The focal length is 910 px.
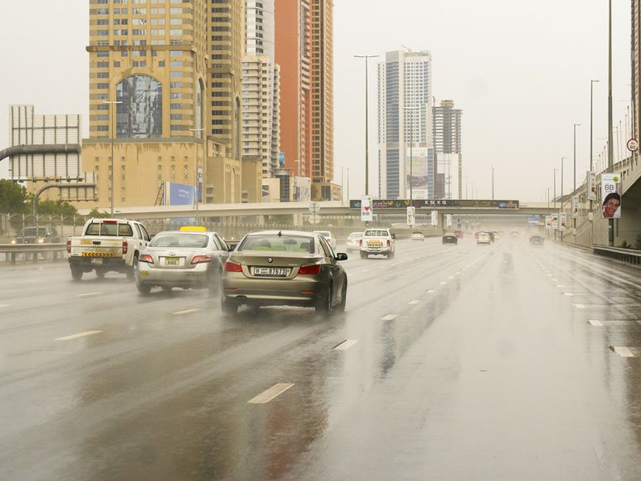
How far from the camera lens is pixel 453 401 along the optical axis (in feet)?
25.6

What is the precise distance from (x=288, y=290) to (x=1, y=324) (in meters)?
4.52

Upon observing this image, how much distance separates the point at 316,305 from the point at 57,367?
6.23 m

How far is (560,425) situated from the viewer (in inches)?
269

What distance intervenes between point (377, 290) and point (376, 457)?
17.5m

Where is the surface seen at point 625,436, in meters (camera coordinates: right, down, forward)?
(2.17, 1.40, 6.48)

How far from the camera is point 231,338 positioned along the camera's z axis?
12329 mm

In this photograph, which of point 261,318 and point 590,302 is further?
point 590,302

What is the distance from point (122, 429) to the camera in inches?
260

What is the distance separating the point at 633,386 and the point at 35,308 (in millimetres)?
11772

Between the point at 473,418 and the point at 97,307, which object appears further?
the point at 97,307

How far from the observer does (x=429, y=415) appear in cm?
717

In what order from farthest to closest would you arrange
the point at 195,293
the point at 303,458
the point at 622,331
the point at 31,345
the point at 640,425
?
1. the point at 195,293
2. the point at 622,331
3. the point at 31,345
4. the point at 640,425
5. the point at 303,458

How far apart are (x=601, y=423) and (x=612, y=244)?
2016 inches

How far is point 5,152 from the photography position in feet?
240

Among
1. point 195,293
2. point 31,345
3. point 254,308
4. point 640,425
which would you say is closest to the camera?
point 640,425

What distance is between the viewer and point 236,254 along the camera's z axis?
15424 mm

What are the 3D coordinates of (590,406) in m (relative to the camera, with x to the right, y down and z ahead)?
(2.26, 1.39, 7.62)

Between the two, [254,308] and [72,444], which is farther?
[254,308]

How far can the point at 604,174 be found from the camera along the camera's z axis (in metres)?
50.9

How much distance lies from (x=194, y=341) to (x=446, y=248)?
224ft

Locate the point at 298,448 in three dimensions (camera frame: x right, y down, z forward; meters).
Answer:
(-0.14, 1.38, 6.07)

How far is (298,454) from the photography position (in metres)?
5.91
